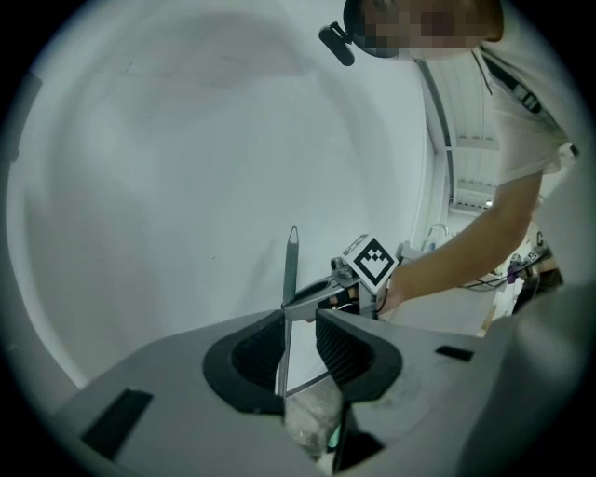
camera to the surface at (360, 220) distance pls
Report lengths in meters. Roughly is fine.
Looks like 0.36 meters.

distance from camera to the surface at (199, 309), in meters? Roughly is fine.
It's roughly 0.19 meters from the lens.

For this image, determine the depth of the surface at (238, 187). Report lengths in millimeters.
It's about 184 millimeters away.

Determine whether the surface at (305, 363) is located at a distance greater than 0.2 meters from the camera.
yes

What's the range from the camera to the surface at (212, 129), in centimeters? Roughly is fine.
Roughly 14 centimeters.

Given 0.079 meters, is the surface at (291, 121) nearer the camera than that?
no

